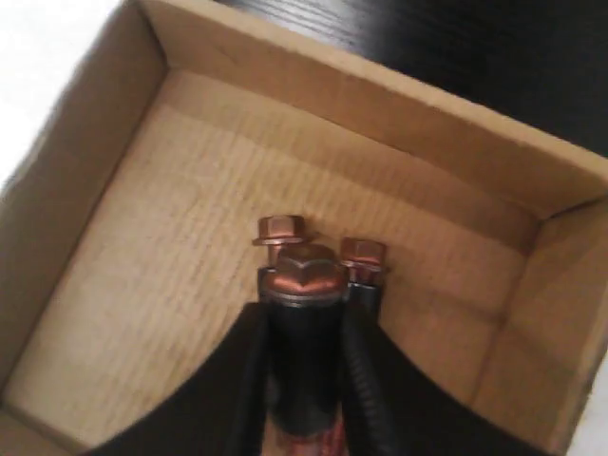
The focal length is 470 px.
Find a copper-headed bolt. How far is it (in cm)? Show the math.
Position in the image: (362, 256)
Opposite edges: (360, 283), (364, 238)
Apparent size = √((364 - 360)² + (283 - 238)²) = 45 px
Actual size ≈ 1.5 cm
Distance from the camera = focal length × actual size / apparent size = 470 × 1.5 / 45 = 15.7 cm
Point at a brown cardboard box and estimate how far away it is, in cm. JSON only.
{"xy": [199, 123], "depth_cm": 17.4}
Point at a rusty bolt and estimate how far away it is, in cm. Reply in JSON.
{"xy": [309, 275], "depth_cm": 10.7}
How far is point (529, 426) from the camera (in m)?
0.130
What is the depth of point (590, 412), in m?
0.163
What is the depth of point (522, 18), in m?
0.181
